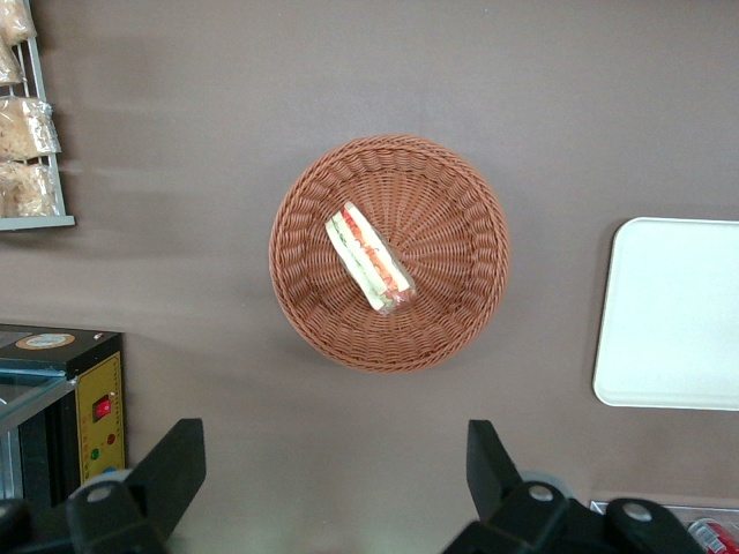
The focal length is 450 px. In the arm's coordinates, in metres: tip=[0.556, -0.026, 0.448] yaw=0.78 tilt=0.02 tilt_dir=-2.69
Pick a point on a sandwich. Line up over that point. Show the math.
Sandwich: pixel (370, 259)
Spot straight below the gripper: (365, 283)
Gap right in the picture ~ 0.005 m
Gap up in the picture ~ 0.025 m
Picture right, in the arm's axes = (cos(yaw), sin(yaw)) = (cos(0.78), sin(0.78)) = (0.711, 0.703)
Picture up, in the arm's axes = (-sin(yaw), cos(yaw)) = (-0.703, 0.711)
Move = gap right * picture right + gap up * picture up = 0.005 * (0.711, 0.703) + 0.025 * (-0.703, 0.711) = (-0.014, 0.021) m
New position = tip + move = (0.556, -0.026) + (-0.014, 0.021) = (0.542, -0.005) m
Distance to move = sqrt((-0.014)**2 + 0.021**2) = 0.025 m
Lined up to begin with (within 0.02 m)? 0.025 >= 0.02, so no
